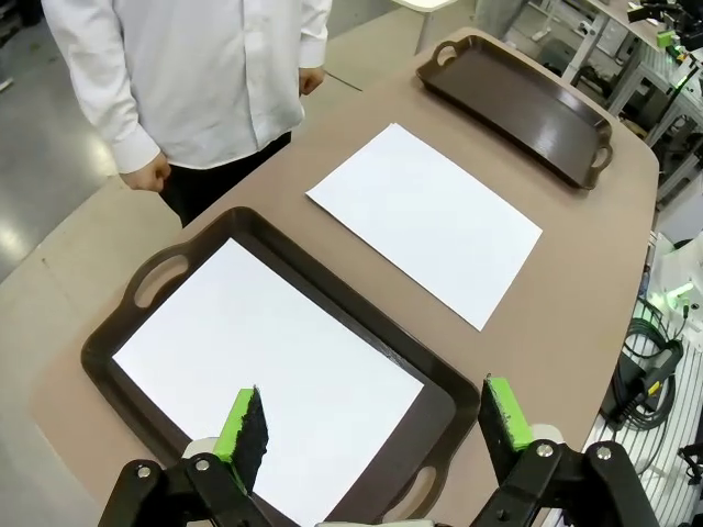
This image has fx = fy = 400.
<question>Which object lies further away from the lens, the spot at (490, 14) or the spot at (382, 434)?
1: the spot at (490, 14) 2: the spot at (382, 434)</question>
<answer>1: the spot at (490, 14)</answer>
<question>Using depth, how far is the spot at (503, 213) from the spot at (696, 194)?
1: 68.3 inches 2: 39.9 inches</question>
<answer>1: 68.3 inches</answer>
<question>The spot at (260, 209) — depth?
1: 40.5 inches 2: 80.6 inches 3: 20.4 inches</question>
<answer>3: 20.4 inches</answer>
